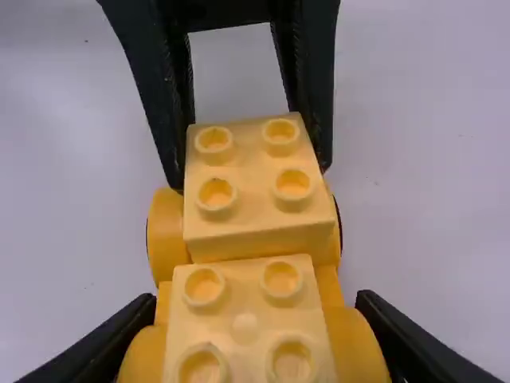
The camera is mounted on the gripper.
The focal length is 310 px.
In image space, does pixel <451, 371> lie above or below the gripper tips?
In the 2D image, pixel <451, 371> is below the gripper tips.

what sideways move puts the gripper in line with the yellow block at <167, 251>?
25 mm to the left or so.

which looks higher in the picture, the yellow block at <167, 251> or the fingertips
In the picture, the yellow block at <167, 251> appears higher than the fingertips.

